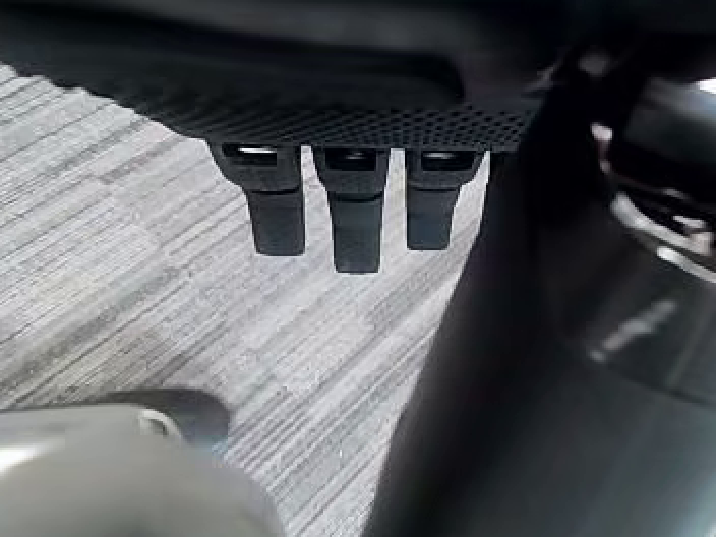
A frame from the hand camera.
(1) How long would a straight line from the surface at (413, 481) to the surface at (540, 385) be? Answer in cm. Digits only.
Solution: 2.0
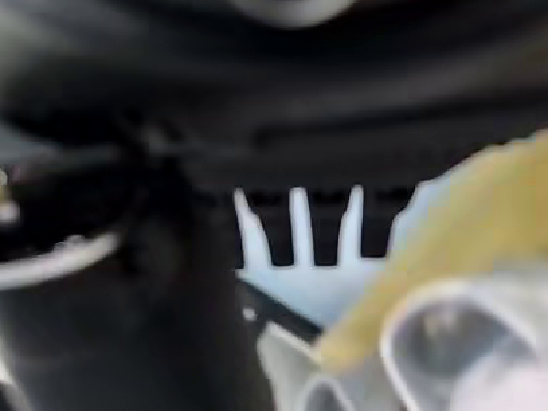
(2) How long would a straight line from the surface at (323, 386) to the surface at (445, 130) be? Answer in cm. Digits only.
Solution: 29.4
